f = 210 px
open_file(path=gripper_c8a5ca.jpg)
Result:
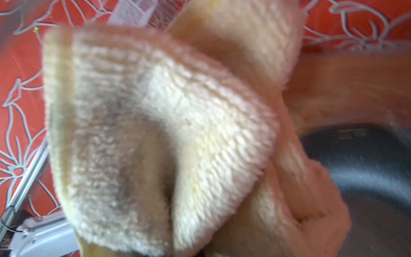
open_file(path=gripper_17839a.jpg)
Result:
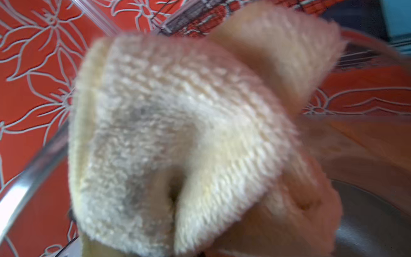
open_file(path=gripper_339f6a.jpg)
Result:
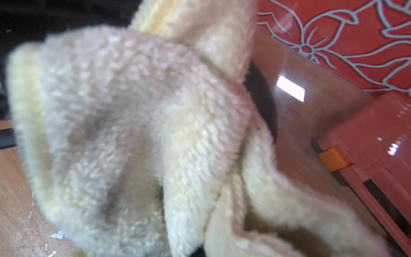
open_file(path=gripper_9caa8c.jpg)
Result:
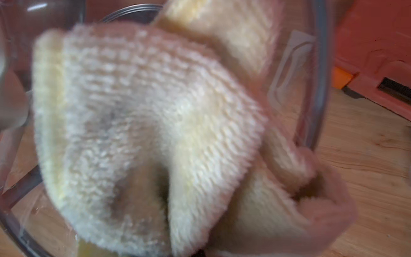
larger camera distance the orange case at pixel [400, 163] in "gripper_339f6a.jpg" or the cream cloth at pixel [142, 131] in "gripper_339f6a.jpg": the orange case
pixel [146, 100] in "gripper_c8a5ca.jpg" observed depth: 58 mm
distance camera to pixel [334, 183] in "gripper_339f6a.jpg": 431 mm
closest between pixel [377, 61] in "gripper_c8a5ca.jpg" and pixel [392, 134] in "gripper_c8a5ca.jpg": pixel [392, 134] in "gripper_c8a5ca.jpg"
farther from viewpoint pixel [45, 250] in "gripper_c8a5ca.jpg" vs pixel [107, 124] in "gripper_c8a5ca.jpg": pixel [45, 250] in "gripper_c8a5ca.jpg"
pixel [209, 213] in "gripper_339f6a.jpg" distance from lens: 71 mm
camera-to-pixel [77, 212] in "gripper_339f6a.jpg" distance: 58 mm
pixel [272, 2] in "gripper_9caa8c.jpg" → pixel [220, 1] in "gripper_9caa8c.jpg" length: 16 mm
